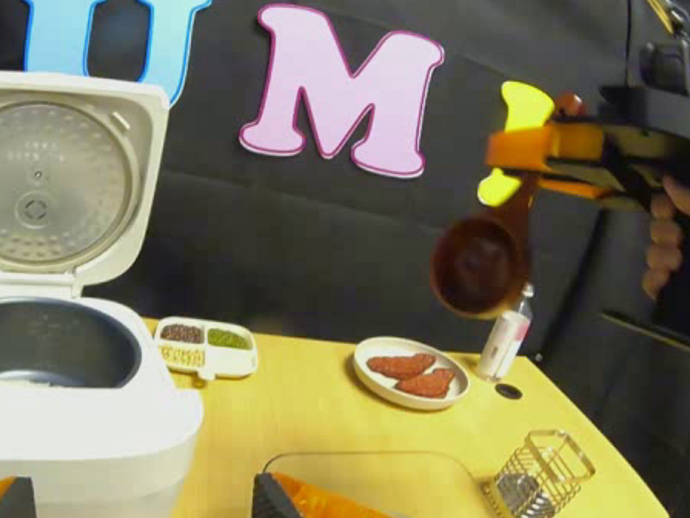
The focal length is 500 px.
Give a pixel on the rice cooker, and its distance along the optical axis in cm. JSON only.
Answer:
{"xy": [34, 418], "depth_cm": 23.6}

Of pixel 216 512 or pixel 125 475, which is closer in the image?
pixel 125 475

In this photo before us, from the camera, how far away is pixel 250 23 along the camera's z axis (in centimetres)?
75.0

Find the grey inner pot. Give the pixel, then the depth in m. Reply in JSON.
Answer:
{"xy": [30, 341], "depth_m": 0.443}

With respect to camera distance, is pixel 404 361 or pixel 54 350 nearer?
pixel 54 350

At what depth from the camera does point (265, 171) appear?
837 millimetres

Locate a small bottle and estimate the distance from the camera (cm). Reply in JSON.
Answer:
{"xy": [504, 335], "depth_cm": 84.9}

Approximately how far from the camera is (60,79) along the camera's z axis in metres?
0.364

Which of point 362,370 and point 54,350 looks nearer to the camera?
point 54,350

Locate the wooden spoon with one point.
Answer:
(484,262)

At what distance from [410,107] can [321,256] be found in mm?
357

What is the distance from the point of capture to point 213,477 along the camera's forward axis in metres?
0.463

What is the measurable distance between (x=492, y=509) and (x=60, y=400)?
513 mm

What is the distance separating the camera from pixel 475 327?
42.45 inches

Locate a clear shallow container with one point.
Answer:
(381,481)

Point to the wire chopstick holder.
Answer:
[538, 478]

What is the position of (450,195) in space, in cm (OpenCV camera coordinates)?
(21.6, -13.7, 96.0)

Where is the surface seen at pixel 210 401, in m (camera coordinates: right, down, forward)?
(-0.165, 0.212, 0.601)

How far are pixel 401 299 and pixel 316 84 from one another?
0.489 m

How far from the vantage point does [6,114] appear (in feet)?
1.150

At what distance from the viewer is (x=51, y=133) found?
0.383m

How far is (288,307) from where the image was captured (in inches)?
36.53

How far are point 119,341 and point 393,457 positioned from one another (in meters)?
0.379
